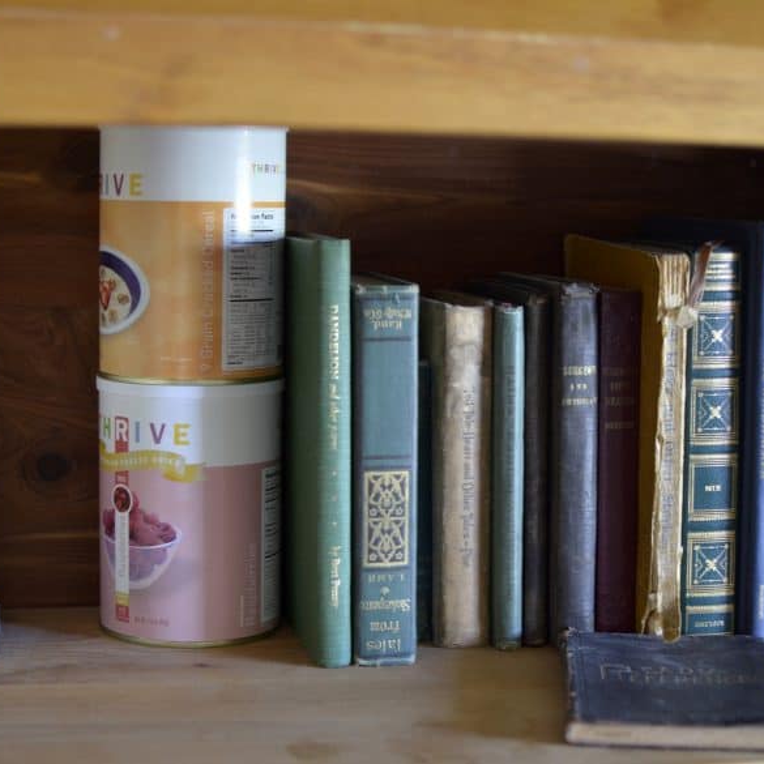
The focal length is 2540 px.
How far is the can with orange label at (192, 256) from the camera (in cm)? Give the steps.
Endpoints: (192, 126), (193, 384)
True size: about 13.3 cm
Apparent size = sqrt((193 - 192)^2 + (384 - 126)^2) = 258 px
Distance = focal length * true size / apparent size = 2540 * 13.3 / 258 = 130.9 cm
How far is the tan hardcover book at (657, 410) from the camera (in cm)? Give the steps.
Endpoints: (637, 245), (637, 630)
True size: about 20.1 cm
Apparent size = 630 - 245 = 385 px
Distance = focal length * true size / apparent size = 2540 * 20.1 / 385 = 132.6 cm
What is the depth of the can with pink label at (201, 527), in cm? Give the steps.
Endpoints: (189, 385), (189, 646)
True size: about 13.6 cm
Apparent size = 646 - 385 = 261 px
Distance = focal length * true size / apparent size = 2540 * 13.6 / 261 = 132.4 cm
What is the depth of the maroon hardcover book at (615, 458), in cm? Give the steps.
Endpoints: (619, 289), (617, 631)
True size: about 18.0 cm
Apparent size = sqrt((619 - 617)^2 + (631 - 289)^2) = 342 px
Distance = focal length * true size / apparent size = 2540 * 18.0 / 342 = 133.7 cm
